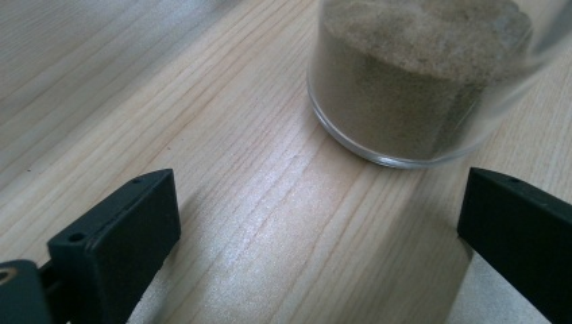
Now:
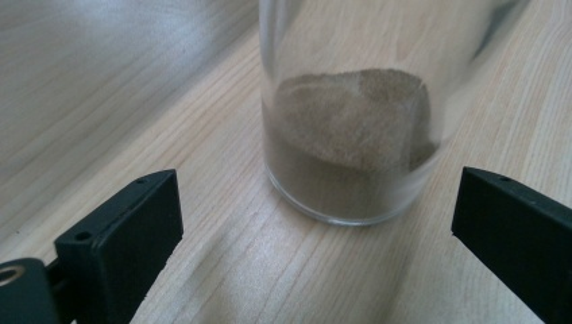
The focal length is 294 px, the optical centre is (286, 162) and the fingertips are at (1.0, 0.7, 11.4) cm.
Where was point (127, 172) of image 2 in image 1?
[147, 109]
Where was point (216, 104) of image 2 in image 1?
[245, 40]
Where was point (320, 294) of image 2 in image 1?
[370, 245]
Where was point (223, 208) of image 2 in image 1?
[258, 150]
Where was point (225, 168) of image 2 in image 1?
[259, 107]
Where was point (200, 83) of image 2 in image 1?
[223, 20]
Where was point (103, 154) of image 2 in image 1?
[120, 91]
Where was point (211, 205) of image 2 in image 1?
[244, 146]
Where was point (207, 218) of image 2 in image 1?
[240, 160]
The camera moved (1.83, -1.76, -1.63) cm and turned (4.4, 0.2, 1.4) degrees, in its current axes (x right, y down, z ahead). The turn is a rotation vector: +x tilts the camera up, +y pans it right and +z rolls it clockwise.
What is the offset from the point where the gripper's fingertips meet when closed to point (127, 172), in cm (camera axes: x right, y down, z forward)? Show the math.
Match in image 1: (147, 109)
Lens distortion: small
With the camera's turn undone = (147, 109) rotated by (-4.4, -0.2, -1.4) degrees = (146, 135)
Shift in y = 135 - 172 = -37 px
Pixels from centre = 135 - 162 = -27 px
Depth = (focal length * move down - pixels from centre * move ahead) / shift = (294 * (-1.76) - (-27) * (-1.63)) / (-37) = (-517.44 - 44.01) / (-37) = -561.45 / (-37) = 15.2 cm
Right of the camera = (x - centre x) * depth / focal length = (127 - 286) * 15.2 / 294 = -8.2 cm
Down from the camera = (y - centre y) * depth / focal length = (172 - 162) * 15.2 / 294 = 0.5 cm
Offset = (right, down, depth) - fingertips = (-8.2, 0.5, 15.2) - (1.0, 0.7, 11.4) = (-9.2, -0.2, 3.8) cm
Between the fingers? no
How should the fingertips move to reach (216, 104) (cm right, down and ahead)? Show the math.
Match in image 1: (245, 40)
Lens distortion: small
With the camera's turn undone = (245, 40) rotated by (-4.4, -0.2, -1.4) degrees = (242, 67)
Shift in y = 67 - 104 = -37 px
Pixels from centre = 67 - 162 = -95 px
Depth = (focal length * move down - pixels from centre * move ahead) / shift = (294 * (-1.76) - (-95) * (-1.63)) / (-37) = (-517.44 - 154.85) / (-37) = -672.29 / (-37) = 18.2 cm
Right of the camera = (x - centre x) * depth / focal length = (216 - 286) * 18.2 / 294 = -4.3 cm
Down from the camera = (y - centre y) * depth / focal length = (104 - 162) * 18.2 / 294 = -3.6 cm
Offset = (right, down, depth) - fingertips = (-4.3, -3.6, 18.2) - (1.0, 0.7, 11.4) = (-5.3, -4.3, 6.8) cm
Between the fingers? no
